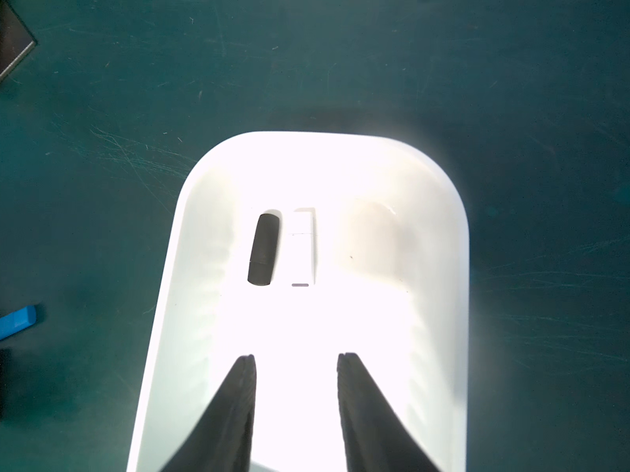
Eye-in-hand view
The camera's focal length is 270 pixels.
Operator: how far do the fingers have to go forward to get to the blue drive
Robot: about 114 millimetres
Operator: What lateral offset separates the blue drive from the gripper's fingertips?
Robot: 243 millimetres to the left
